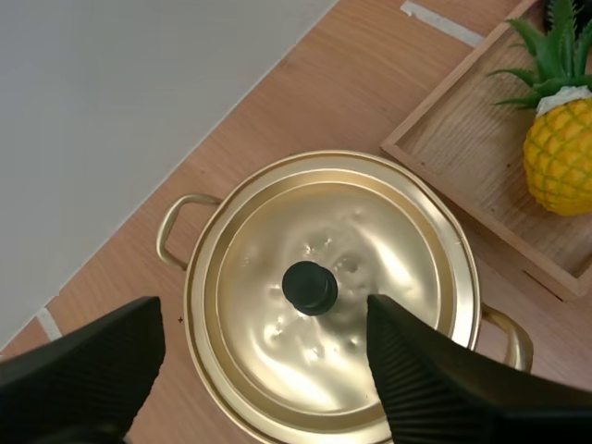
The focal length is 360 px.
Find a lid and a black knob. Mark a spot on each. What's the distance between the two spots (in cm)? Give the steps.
Lid: pixel (363, 228), depth ≈ 20.9 cm
Black knob: pixel (309, 286), depth ≈ 17.9 cm
Gap in the image plane ≈ 4.2 cm
Depth gap = 20.9 - 17.9 = 3.0 cm
Total distance = sqrt(gap in the image plane^2 + depth gap^2) = sqrt(4.2^2 + 3.0^2) = 5.2 cm
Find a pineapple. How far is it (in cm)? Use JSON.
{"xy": [558, 143], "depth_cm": 20.4}
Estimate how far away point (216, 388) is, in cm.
20.8
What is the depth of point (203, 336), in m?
0.218
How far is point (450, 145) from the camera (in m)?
0.273
